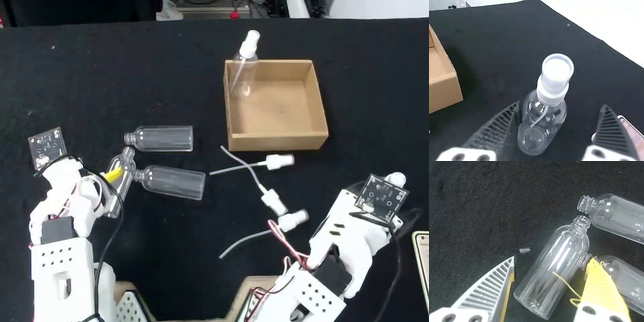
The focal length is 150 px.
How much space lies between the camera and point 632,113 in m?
0.24

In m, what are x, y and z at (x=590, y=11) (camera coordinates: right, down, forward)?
(0.156, -0.188, 0.428)

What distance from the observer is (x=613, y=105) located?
250 millimetres

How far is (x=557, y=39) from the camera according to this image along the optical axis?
13.61 inches

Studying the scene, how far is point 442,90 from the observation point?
0.589ft

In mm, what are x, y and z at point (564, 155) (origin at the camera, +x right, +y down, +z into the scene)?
(37, 96, 190)

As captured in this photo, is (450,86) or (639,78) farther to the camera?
(639,78)

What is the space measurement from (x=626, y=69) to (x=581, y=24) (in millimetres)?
198

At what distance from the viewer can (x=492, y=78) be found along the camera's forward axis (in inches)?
9.87

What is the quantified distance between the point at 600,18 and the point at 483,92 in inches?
14.35

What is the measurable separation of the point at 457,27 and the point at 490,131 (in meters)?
0.30

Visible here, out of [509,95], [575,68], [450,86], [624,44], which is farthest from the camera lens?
[624,44]

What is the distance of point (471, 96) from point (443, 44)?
0.13 metres

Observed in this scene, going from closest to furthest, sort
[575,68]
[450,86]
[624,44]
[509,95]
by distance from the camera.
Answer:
[450,86] < [509,95] < [575,68] < [624,44]

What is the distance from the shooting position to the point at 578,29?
384 millimetres

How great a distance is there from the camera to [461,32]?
31.5 cm

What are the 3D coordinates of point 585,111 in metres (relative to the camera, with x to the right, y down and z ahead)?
(0.077, 0.051, 0.234)

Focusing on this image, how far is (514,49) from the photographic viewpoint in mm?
304

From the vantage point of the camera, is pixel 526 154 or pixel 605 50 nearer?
pixel 526 154

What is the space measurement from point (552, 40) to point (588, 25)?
0.16 m

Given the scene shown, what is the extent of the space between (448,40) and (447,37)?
0.43 inches

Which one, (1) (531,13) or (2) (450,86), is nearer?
(2) (450,86)

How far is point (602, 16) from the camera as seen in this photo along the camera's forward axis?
0.41 m
